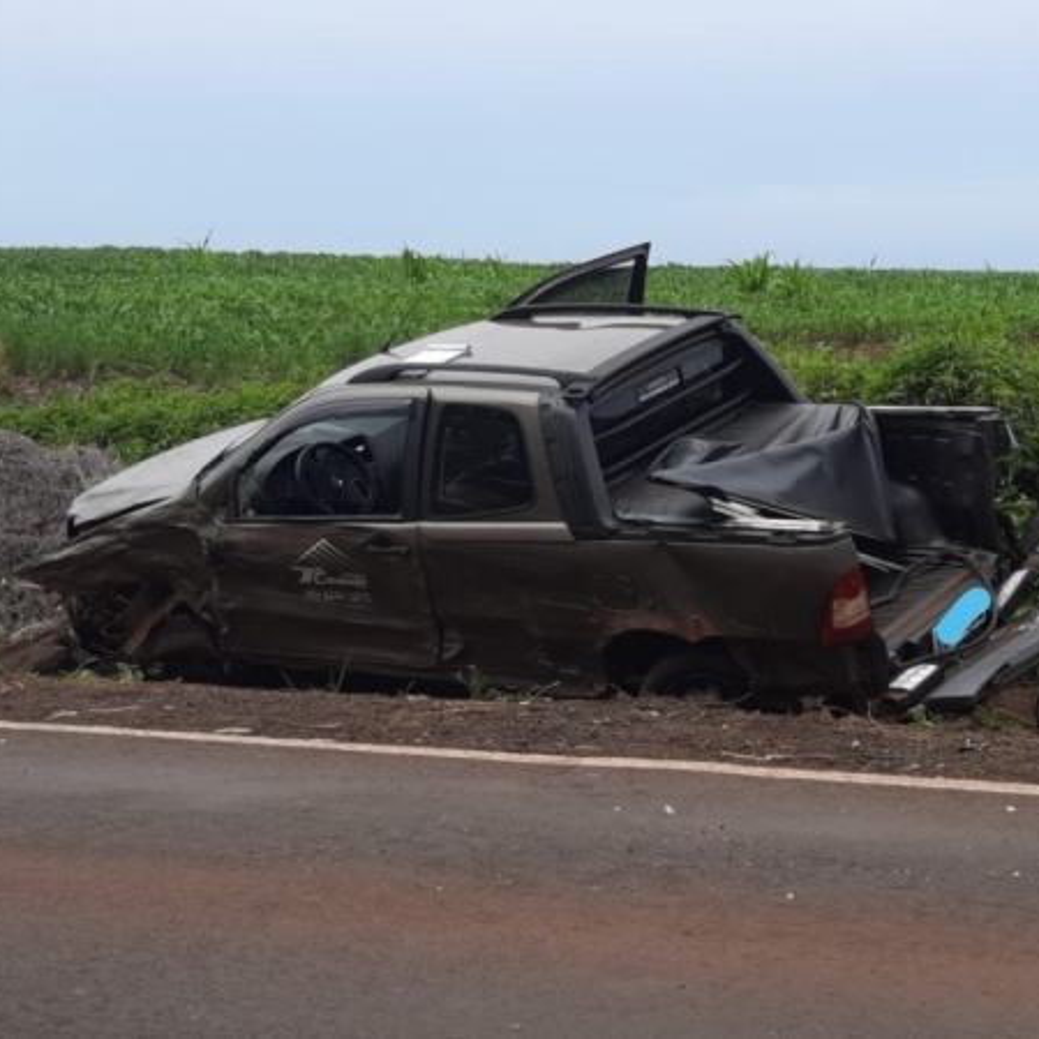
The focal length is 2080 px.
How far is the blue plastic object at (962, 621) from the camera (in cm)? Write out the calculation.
Opposite edges: (935, 646), (990, 591)
Actual size ≈ 32.8 cm
Apparent size = √((990 - 935)² + (646 - 591)²) = 78 px
Distance = focal length · actual size / apparent size = 2080 · 32.8 / 78 = 874.7 cm
